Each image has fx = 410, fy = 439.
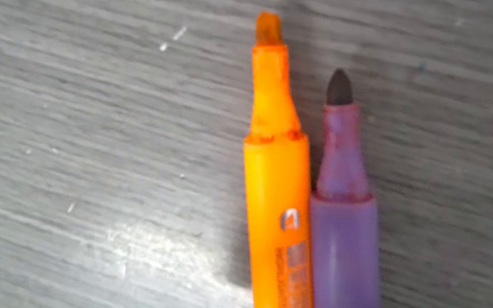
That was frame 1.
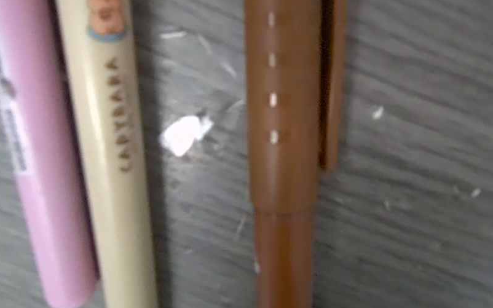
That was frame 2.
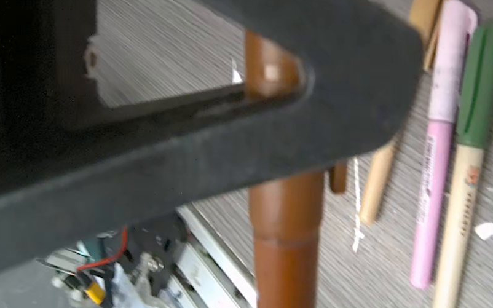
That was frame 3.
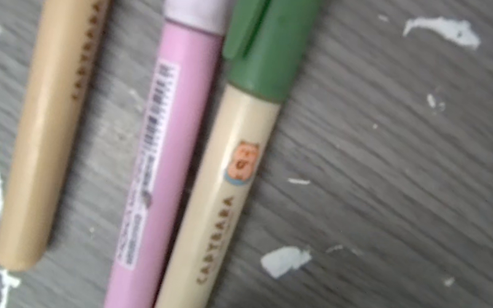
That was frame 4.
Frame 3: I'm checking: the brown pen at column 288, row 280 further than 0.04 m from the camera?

Yes.

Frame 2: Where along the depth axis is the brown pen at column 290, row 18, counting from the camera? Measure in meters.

Around 0.064 m.

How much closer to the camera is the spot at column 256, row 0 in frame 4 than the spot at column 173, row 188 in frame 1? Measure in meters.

0.042 m.

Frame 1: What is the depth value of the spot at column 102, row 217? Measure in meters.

Around 0.124 m.

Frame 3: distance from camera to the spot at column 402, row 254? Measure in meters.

Around 0.220 m.

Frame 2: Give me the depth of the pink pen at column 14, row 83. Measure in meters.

Around 0.077 m.

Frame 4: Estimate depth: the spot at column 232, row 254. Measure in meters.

Around 0.100 m.

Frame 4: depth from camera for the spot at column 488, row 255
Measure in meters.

Around 0.092 m.

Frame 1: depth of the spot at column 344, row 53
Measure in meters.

Around 0.093 m.

